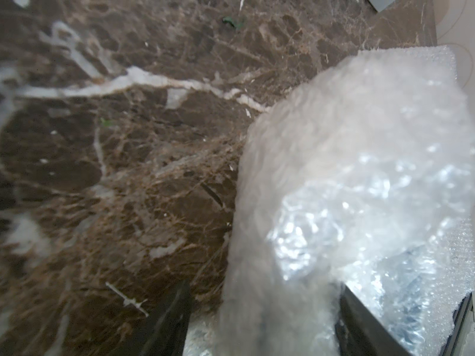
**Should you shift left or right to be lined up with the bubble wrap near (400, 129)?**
Right.

